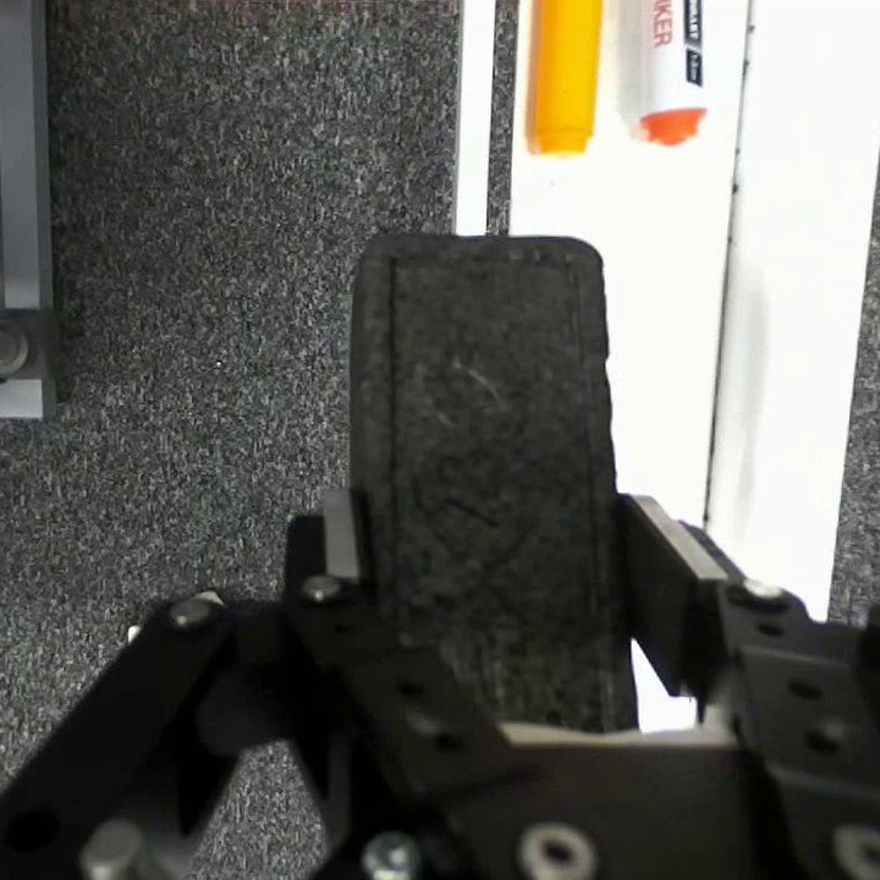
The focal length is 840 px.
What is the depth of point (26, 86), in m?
0.913
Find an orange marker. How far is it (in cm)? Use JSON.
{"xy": [560, 102], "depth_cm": 23.1}
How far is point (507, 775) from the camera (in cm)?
8.3
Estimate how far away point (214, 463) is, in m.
1.053
